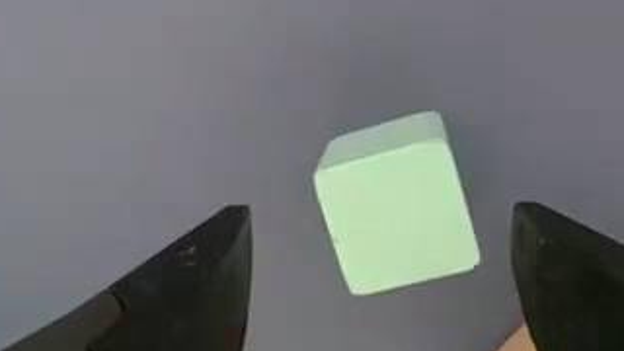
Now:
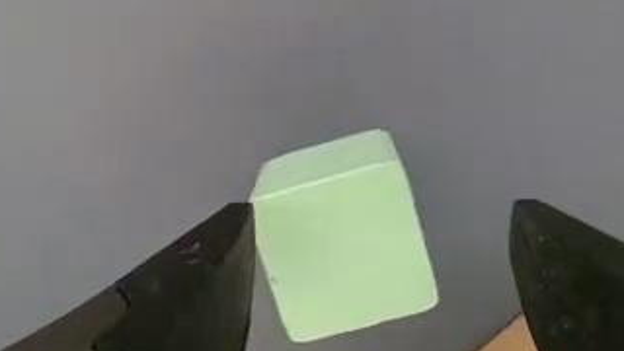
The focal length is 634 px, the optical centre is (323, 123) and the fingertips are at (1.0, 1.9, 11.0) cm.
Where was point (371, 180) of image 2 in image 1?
[420, 156]
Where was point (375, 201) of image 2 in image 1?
[423, 176]
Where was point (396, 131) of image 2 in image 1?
[446, 113]
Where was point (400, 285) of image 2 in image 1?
[444, 248]
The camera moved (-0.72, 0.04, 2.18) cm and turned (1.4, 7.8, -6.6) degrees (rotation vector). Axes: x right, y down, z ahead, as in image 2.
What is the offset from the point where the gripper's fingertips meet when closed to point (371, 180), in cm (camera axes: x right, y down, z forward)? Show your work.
In image 1: (420, 156)
Lens distortion: small
With the camera's turn undone = (420, 156) rotated by (-1.4, -7.8, 6.6) degrees = (328, 177)
Parallax in x = 328 - 371 = -43 px
Pixels from centre = 328 - 323 = 5 px
Depth = (focal length * move right - pixels from centre * move ahead) / parallax = (634 * (-0.72) - 5 * 2.18) / (-43) = (-456.48 - 10.9) / (-43) = -467.38 / (-43) = 10.9 cm
Right of the camera = (x - centre x) * depth / focal length = (371 - 323) * 10.9 / 634 = 0.8 cm
Down from the camera = (y - centre y) * depth / focal length = (180 - 123) * 10.9 / 634 = 1.0 cm
Offset = (right, down, depth) - fingertips = (0.8, 1.0, 10.9) - (1.0, 1.9, 11.0) = (-0.2, -0.9, -0.1) cm
Would the fingertips close on that exact spot? yes
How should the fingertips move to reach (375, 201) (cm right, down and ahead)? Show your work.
In image 1: (423, 176)
Lens distortion: small
With the camera's turn undone = (423, 176) rotated by (-1.4, -7.8, 6.6) degrees = (329, 197)
Parallax in x = 329 - 375 = -46 px
Pixels from centre = 329 - 323 = 6 px
Depth = (focal length * move right - pixels from centre * move ahead) / parallax = (634 * (-0.72) - 6 * 2.18) / (-46) = (-456.48 - 13.08) / (-46) = -469.56 / (-46) = 10.2 cm
Right of the camera = (x - centre x) * depth / focal length = (375 - 323) * 10.2 / 634 = 0.8 cm
Down from the camera = (y - centre y) * depth / focal length = (201 - 123) * 10.2 / 634 = 1.3 cm
Offset = (right, down, depth) - fingertips = (0.8, 1.3, 10.2) - (1.0, 1.9, 11.0) = (-0.2, -0.6, -0.8) cm
Would the fingertips close on that exact spot? yes
